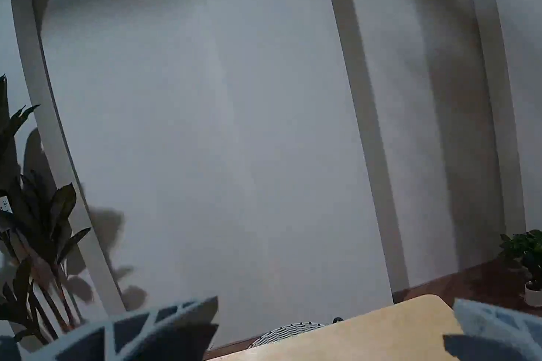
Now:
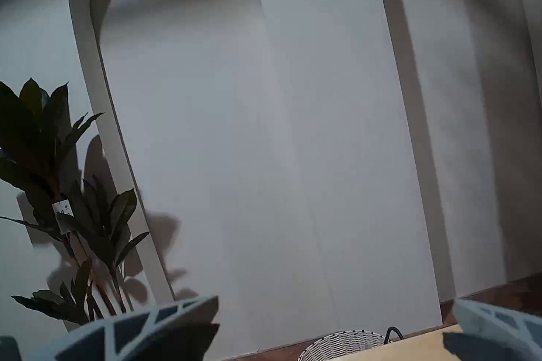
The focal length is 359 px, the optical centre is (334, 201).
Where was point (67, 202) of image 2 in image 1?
[5, 199]
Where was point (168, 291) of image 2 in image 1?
[115, 289]
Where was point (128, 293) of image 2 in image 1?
[71, 292]
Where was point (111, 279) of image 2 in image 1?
[53, 278]
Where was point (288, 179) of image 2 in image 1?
[236, 172]
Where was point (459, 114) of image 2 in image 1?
[408, 105]
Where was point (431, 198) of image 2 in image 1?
[382, 189]
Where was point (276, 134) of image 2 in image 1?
[222, 125]
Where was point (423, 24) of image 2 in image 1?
[372, 14]
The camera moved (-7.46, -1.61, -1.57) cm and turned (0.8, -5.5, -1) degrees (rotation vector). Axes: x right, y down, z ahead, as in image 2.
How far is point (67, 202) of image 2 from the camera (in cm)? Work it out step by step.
Match in image 1: (5, 199)
Lens distortion: too large to triangulate
Estimated depth ≈ 132.6 cm
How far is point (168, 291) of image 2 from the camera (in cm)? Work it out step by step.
Match in image 1: (115, 289)
Lens distortion: too large to triangulate
Estimated depth ≈ 173.4 cm
